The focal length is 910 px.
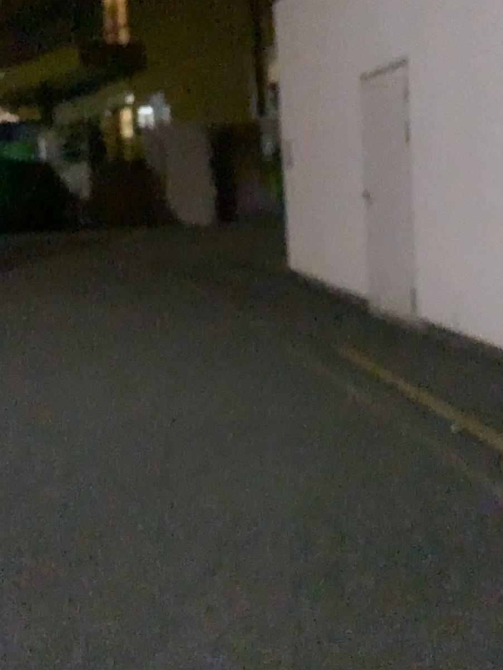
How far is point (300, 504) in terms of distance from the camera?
3.78m

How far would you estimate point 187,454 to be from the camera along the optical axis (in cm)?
447

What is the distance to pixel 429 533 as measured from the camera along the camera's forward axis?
3.46m

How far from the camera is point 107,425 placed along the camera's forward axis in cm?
499

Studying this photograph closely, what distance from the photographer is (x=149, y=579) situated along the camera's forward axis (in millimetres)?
3148

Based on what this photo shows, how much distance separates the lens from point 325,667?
8.53 feet

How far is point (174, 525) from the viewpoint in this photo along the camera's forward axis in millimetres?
3602

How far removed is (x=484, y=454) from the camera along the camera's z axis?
4.31m

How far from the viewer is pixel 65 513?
3.78 metres
